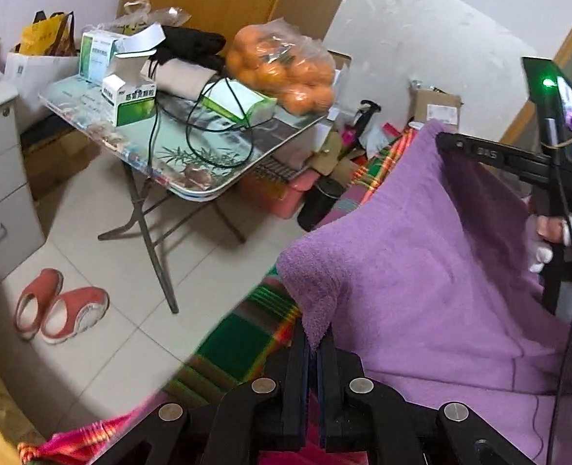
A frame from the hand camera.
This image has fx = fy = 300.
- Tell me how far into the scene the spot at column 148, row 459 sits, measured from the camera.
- About 4.5 cm
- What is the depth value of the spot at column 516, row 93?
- About 92.9 cm
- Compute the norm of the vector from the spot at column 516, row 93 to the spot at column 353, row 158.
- About 84.3 cm
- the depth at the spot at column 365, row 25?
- About 110.3 cm
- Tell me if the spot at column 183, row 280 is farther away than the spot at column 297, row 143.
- Nope
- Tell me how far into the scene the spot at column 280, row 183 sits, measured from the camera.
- About 119.6 cm
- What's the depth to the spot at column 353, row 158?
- About 131.0 cm
